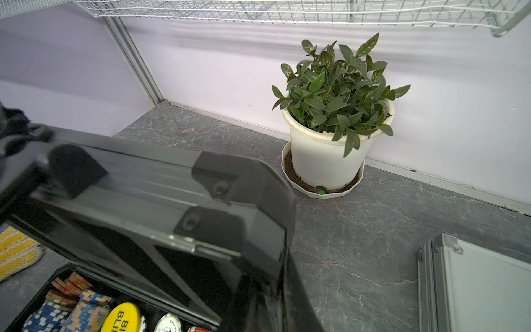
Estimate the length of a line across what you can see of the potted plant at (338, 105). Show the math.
Real size ≈ 14.3 cm
Endpoints: (296, 68), (375, 138)
Size in pixels = √((375 - 296)² + (138 - 68)²) = 106 px
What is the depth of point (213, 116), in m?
0.56
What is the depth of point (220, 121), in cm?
54.1
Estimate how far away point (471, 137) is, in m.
0.30
